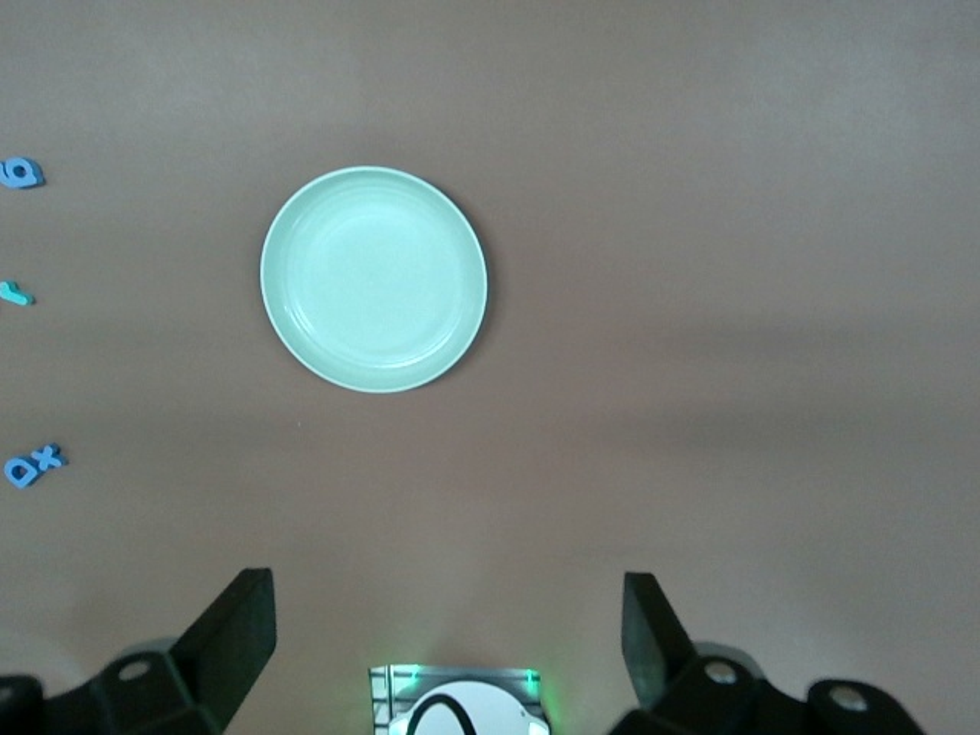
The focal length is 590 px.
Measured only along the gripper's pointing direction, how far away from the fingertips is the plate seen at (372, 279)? About 387 mm, forward only.
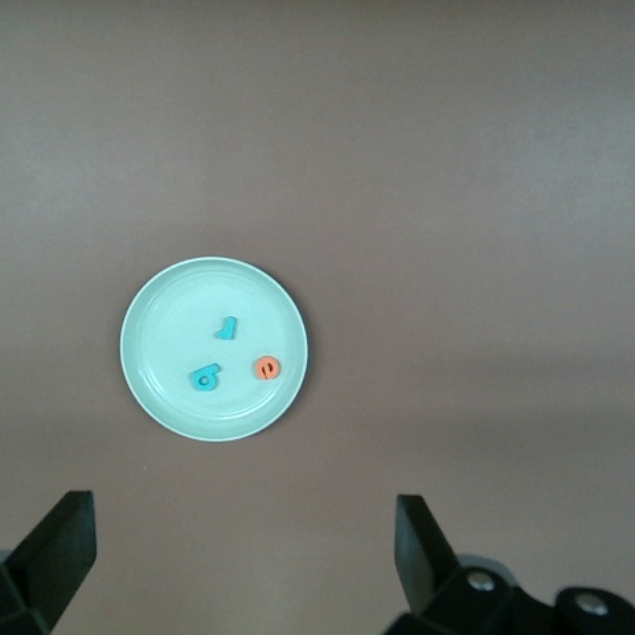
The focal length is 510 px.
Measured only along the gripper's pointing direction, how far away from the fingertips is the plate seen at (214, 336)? About 396 mm, forward only.
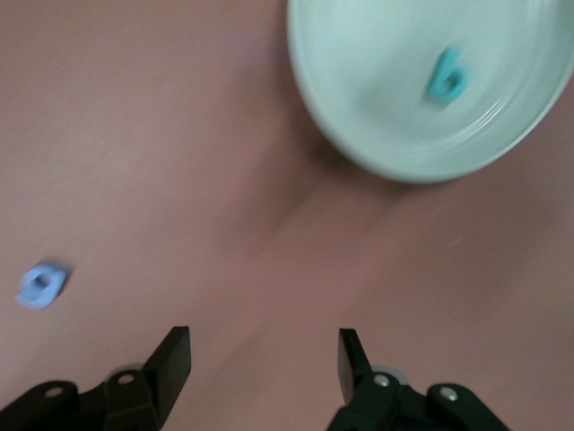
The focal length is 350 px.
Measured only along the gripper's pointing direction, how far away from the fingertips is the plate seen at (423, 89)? About 96 mm, forward only.
